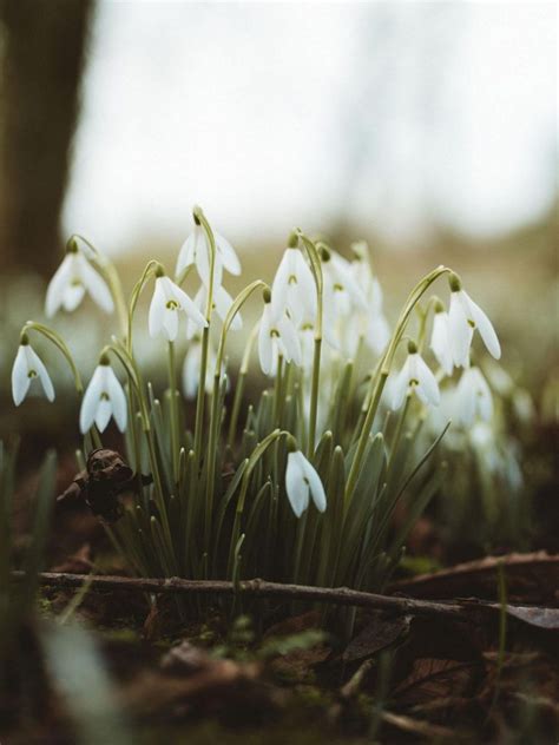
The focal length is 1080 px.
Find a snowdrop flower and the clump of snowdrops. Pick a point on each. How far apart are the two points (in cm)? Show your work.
Snowdrop flower: at (468, 324), depth ≈ 34.1 cm
Clump of snowdrops: at (281, 434), depth ≈ 32.5 cm
Difference across the image ≈ 6.8 cm
Depth difference = 34.1 − 32.5 = 1.6 cm
Distance = √(difference across the image² + depth difference²) = √(6.8² + 1.6²) = 7.0 cm
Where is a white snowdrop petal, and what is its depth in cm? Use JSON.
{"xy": [91, 401], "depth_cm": 34.2}
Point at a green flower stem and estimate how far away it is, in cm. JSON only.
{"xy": [216, 407], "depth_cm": 33.7}
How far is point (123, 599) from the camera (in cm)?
36.6
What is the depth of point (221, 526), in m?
0.342
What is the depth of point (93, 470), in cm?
33.8
